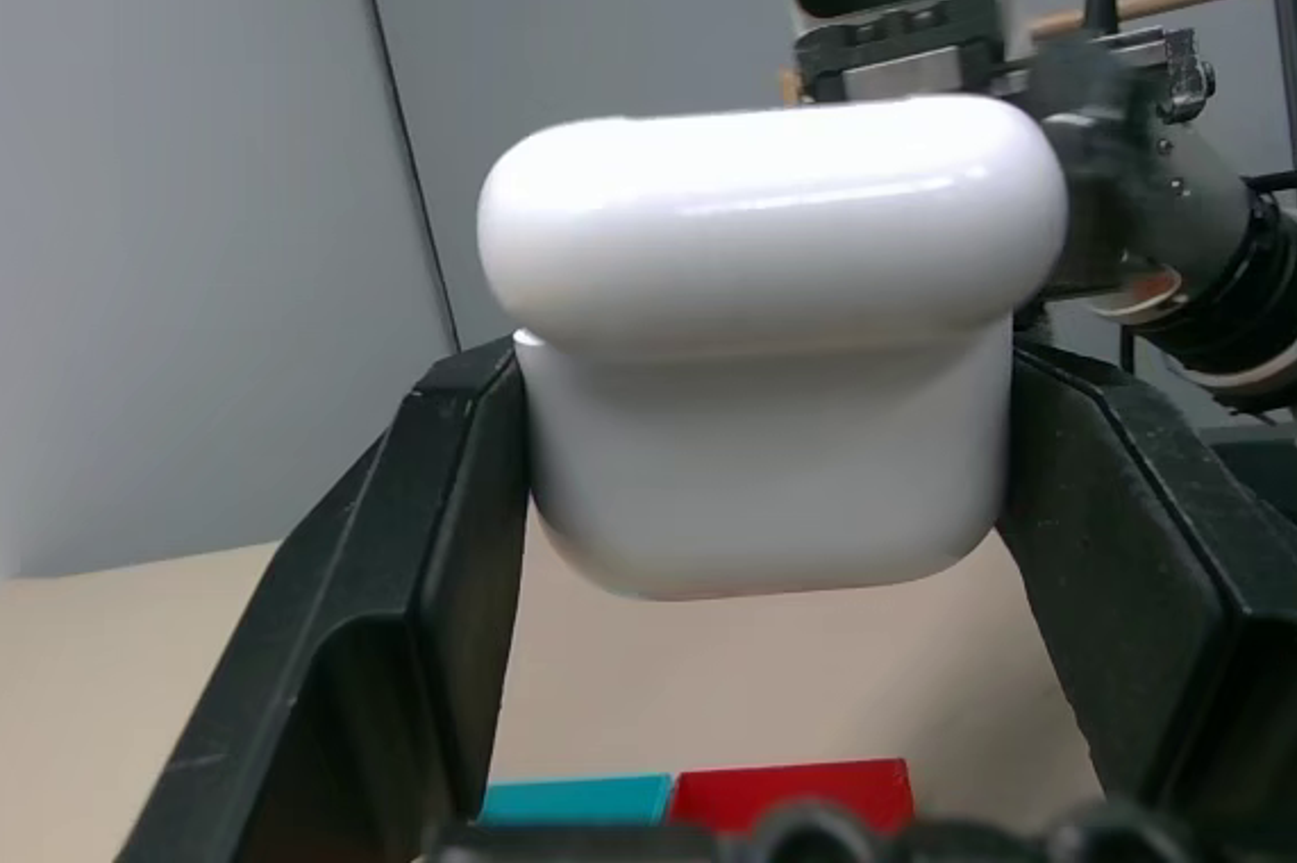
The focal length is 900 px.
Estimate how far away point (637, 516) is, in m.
0.088
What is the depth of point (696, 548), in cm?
8.8
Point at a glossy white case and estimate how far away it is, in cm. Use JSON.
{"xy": [762, 305], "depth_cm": 7.3}
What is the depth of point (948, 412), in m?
0.083
